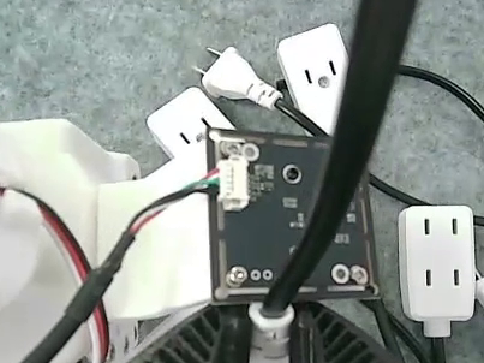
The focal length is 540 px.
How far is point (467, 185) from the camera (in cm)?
26.6
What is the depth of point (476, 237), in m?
0.258
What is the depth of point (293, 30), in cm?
28.6
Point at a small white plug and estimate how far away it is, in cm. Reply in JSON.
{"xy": [232, 79], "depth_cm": 25.5}
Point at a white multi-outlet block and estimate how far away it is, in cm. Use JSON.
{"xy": [437, 260], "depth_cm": 23.2}
